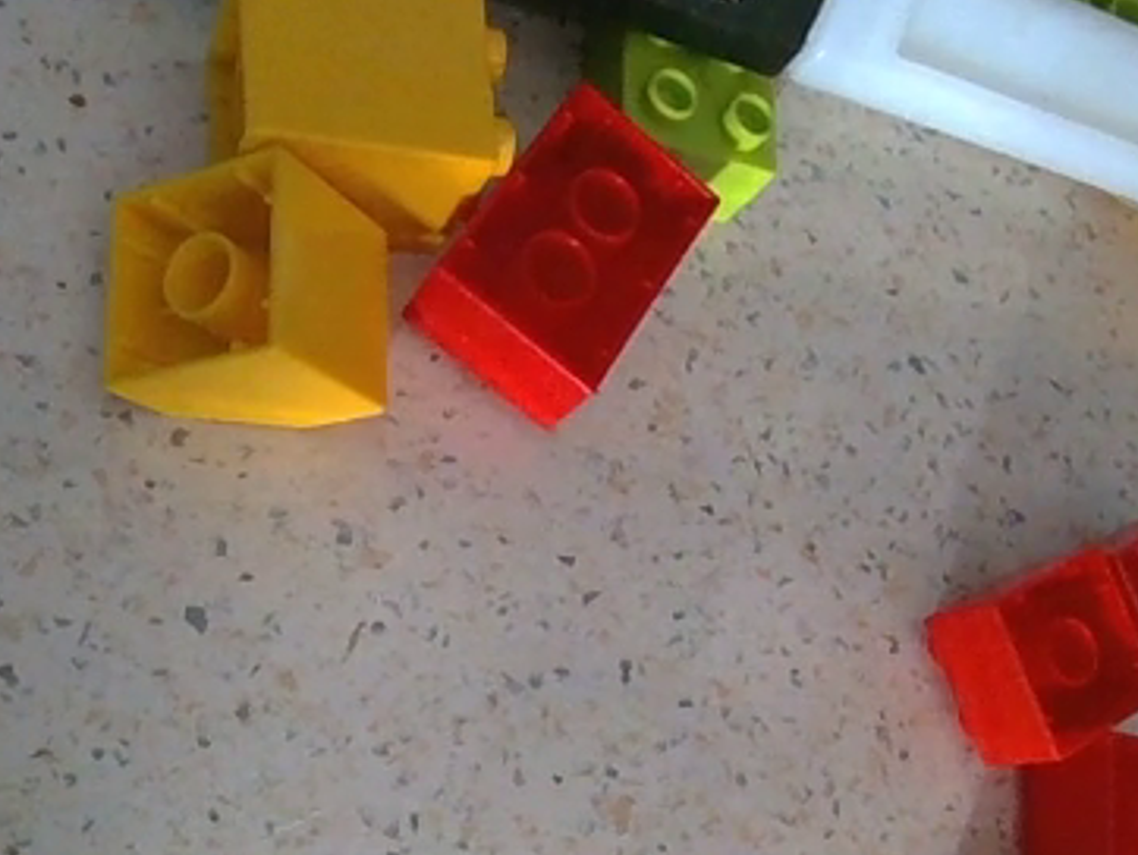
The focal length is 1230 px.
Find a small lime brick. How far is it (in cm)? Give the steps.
Pixel: (693, 102)
Edges: (639, 32), (771, 180)
Apparent size = √((771 - 639)² + (180 - 32)²) = 198 px
Physical size ≈ 3.5 cm
Depth = focal length · physical size / apparent size = 1230 · 3.5 / 198 = 21.7 cm
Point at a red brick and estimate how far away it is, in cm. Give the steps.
Pixel: (561, 256)
Edges: (472, 373), (663, 148)
Apparent size = √((663 - 472)² + (373 - 148)²) = 295 px
Physical size ≈ 5.2 cm
Depth = focal length · physical size / apparent size = 1230 · 5.2 / 295 = 21.7 cm
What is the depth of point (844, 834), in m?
0.23
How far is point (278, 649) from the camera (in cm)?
19.1
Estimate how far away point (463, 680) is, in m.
0.20
